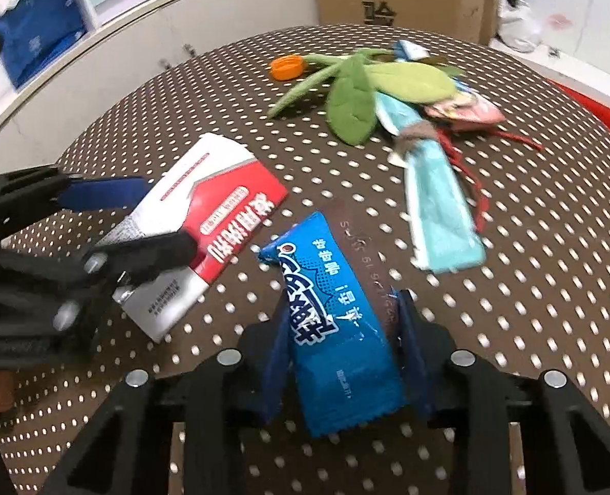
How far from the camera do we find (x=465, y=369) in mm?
66

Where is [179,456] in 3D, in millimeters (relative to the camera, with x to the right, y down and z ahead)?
(-56, 89, 105)

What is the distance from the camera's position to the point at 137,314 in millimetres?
135

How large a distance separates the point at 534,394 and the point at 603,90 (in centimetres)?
131.0

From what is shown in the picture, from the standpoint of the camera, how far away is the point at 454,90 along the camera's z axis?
155mm

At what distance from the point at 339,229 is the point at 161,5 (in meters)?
0.697

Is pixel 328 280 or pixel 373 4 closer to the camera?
pixel 328 280

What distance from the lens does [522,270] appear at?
122mm

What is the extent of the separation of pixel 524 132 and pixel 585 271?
112 millimetres

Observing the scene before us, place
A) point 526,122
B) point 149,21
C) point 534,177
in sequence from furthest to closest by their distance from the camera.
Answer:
point 149,21
point 526,122
point 534,177

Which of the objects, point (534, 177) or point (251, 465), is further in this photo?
point (534, 177)

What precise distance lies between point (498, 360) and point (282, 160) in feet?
0.518

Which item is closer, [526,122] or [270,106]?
[526,122]

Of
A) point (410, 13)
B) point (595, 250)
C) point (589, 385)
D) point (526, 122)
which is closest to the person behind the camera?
point (589, 385)

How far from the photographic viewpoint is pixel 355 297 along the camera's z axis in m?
0.100

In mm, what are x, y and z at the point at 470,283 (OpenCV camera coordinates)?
(72, 17, 125)

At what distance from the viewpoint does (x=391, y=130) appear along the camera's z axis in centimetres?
16.1

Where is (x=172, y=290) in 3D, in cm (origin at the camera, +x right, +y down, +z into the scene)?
(-6.4, 2.1, 14.1)

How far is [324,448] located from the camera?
0.101m

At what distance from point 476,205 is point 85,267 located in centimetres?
17.5

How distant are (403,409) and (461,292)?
0.184 ft

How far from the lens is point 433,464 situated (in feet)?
0.295

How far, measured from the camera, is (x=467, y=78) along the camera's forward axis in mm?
212
